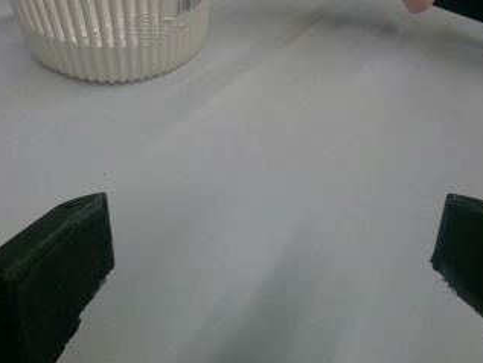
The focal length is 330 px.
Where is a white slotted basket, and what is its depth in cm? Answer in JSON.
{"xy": [115, 38], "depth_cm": 22.0}
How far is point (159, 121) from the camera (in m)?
0.233
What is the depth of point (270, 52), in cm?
31.9
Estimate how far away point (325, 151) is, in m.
0.240
